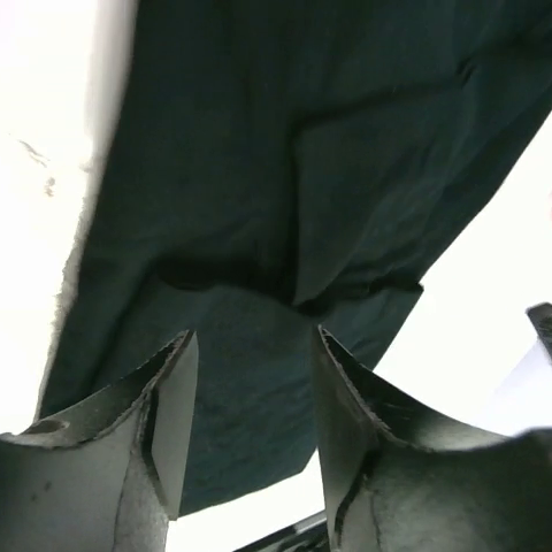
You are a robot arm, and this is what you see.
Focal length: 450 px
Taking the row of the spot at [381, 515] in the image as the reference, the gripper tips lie above it.
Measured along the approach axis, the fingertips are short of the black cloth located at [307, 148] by 95 millimetres.
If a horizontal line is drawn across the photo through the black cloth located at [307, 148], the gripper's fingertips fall below it.
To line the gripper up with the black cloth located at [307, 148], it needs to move 25 millimetres to the right.
